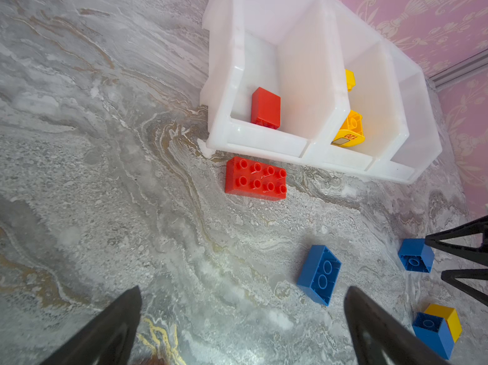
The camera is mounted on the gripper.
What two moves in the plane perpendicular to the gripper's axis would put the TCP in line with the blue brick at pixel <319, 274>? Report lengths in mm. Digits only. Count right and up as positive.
83, -99

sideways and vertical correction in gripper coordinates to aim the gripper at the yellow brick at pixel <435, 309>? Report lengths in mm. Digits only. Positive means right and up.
317, -246

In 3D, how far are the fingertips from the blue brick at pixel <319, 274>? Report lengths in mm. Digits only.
160

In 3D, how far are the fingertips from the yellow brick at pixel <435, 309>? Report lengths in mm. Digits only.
429

